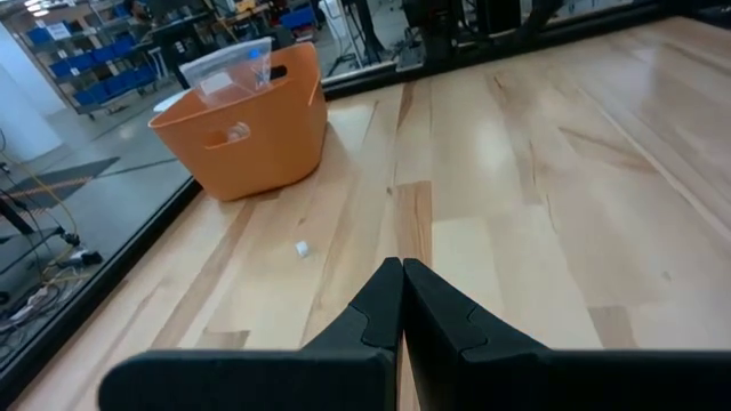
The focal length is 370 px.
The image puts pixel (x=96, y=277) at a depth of 38.0 cm.
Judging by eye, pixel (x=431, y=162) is 41.2 cm from the camera.
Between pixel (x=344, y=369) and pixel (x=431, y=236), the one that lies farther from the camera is pixel (x=431, y=236).
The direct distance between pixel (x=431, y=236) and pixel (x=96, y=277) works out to 34.5 cm.
